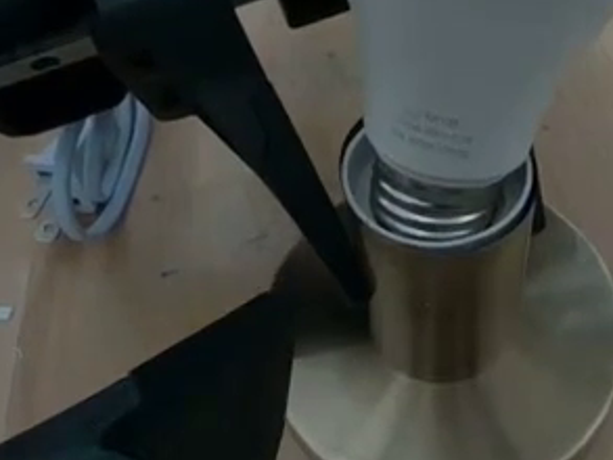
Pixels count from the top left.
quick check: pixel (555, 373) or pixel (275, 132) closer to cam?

Pixel (275, 132).

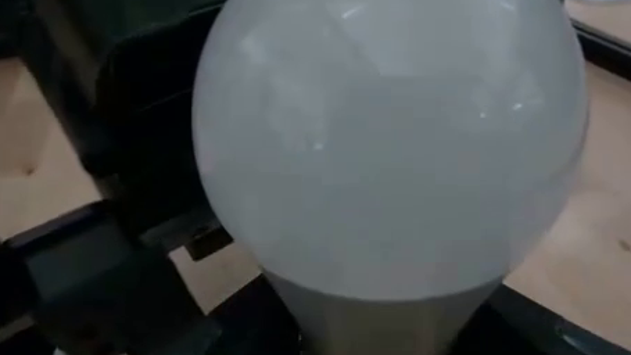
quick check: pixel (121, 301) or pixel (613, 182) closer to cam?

Pixel (121, 301).

